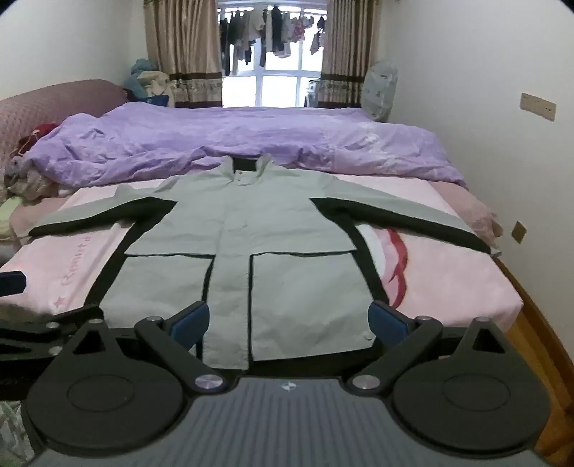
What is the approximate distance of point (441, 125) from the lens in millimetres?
1669

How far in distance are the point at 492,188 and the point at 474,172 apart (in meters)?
0.198

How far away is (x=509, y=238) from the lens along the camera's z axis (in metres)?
1.125

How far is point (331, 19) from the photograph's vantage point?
7.167 feet

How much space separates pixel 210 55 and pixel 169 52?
18.72 inches

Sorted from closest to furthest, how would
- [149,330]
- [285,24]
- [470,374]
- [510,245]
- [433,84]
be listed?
1. [470,374]
2. [149,330]
3. [510,245]
4. [433,84]
5. [285,24]

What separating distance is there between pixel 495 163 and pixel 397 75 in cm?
155.8

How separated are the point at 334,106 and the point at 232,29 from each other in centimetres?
166.0

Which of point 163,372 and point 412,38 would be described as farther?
point 412,38

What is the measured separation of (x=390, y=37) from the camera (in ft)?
6.928

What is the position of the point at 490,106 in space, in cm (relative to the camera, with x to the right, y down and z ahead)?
(121.0, -83.1, 112.4)

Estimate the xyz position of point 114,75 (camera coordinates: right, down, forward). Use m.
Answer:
(-1.780, -1.696, 1.873)

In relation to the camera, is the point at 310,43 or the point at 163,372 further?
the point at 310,43

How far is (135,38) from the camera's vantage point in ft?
6.569

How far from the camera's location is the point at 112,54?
5.660 ft

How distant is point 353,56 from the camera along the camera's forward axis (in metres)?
2.408

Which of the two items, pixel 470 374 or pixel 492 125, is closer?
pixel 470 374

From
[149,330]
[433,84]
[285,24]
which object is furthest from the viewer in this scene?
[285,24]

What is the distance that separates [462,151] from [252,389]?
6.457 feet

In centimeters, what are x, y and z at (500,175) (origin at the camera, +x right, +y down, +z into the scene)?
(121.3, -39.6, 116.4)

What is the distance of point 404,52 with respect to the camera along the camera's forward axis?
193.9cm

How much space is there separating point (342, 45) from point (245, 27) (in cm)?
124.4

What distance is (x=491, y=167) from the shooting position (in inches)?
48.31
